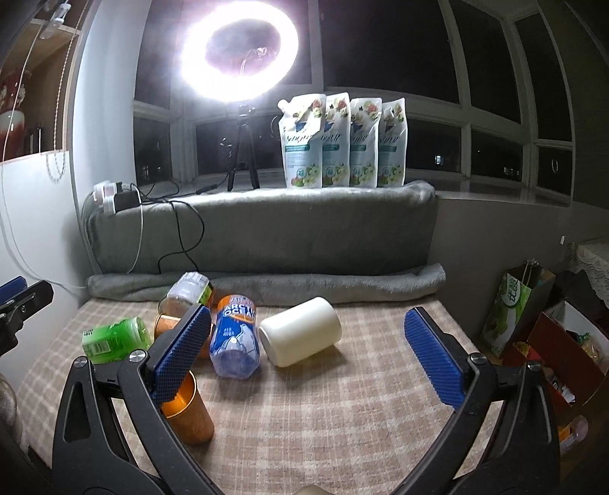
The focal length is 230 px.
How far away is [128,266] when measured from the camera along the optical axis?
459mm

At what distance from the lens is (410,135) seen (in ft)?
3.668

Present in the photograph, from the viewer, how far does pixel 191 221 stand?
1.392 feet

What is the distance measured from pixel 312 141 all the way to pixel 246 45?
32.4 cm

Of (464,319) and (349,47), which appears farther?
(349,47)

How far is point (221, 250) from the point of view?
44.7 centimetres

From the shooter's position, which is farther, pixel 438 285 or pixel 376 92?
pixel 376 92

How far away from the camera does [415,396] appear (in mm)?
221

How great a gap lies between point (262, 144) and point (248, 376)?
1.130 meters

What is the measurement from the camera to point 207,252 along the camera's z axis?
1.468 ft

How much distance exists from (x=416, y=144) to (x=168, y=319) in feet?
4.448

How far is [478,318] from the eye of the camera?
0.539 meters

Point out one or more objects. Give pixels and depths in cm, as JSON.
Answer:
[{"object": "white cup", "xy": [300, 336], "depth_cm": 28.0}, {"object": "blue bottle", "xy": [235, 338], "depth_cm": 26.4}, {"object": "checked cloth", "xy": [343, 419], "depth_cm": 20.8}]

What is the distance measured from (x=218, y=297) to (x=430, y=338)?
0.409 m

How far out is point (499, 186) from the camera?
1167 mm

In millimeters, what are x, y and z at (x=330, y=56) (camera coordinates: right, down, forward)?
(131, -969, 953)

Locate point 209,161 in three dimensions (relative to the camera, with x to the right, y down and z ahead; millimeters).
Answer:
(-530, -435, 1161)

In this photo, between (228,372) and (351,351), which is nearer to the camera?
(228,372)
